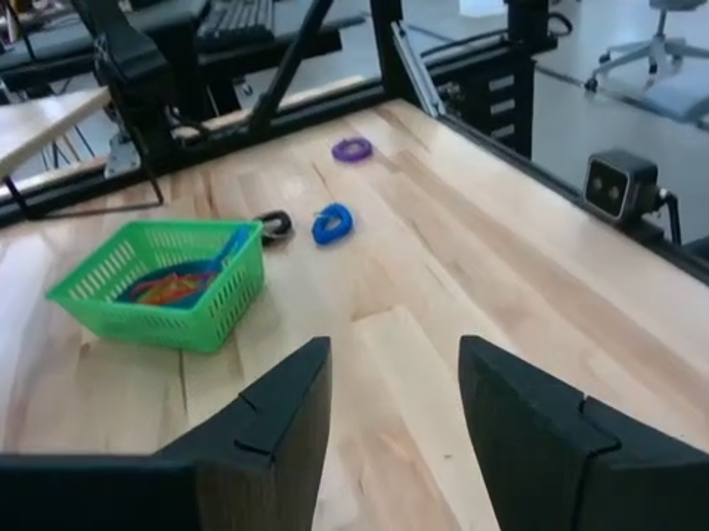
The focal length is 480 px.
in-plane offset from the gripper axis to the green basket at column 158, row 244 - 7.7 in left, 3.0 in down
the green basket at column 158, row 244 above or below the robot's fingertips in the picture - above
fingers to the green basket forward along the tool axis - 13.2 in
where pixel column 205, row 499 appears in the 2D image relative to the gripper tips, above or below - below
